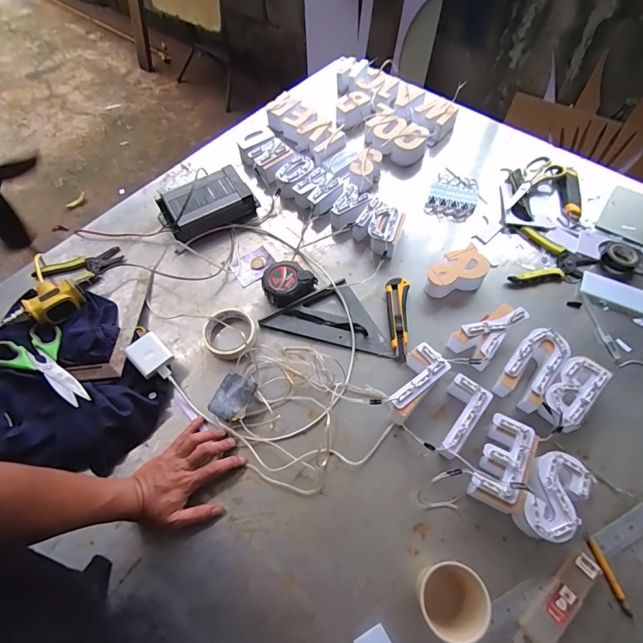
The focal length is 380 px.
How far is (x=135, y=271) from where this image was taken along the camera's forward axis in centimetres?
75.3

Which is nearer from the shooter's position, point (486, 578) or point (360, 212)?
point (486, 578)

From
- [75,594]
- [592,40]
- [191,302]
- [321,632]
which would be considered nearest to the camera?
[75,594]

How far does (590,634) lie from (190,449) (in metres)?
0.564

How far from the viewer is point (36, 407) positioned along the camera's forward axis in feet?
1.965

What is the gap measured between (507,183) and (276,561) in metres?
0.850

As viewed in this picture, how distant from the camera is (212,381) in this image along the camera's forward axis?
644mm

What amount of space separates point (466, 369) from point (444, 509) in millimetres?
231

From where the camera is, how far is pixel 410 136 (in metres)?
0.857

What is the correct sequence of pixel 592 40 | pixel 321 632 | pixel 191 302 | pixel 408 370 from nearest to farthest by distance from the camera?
1. pixel 321 632
2. pixel 408 370
3. pixel 191 302
4. pixel 592 40

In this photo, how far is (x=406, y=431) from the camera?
1.936ft

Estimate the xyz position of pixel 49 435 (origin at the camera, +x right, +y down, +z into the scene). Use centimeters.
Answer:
(-41.0, 17.2, 57.8)

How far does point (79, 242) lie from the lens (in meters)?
0.807

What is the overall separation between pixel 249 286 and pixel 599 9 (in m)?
1.445

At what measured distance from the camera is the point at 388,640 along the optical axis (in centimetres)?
47.1

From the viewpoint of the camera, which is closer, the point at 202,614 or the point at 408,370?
the point at 202,614

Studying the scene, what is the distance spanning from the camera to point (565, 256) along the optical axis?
0.738m

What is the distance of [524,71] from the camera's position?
1467 millimetres

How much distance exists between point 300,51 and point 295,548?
2661 mm

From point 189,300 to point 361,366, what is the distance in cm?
35.5

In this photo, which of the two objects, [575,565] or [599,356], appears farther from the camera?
[599,356]

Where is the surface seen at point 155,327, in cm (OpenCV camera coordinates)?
(-30.6, 1.0, 70.8)

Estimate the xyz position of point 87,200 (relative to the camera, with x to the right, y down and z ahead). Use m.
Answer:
(-1.284, -0.666, 2.107)
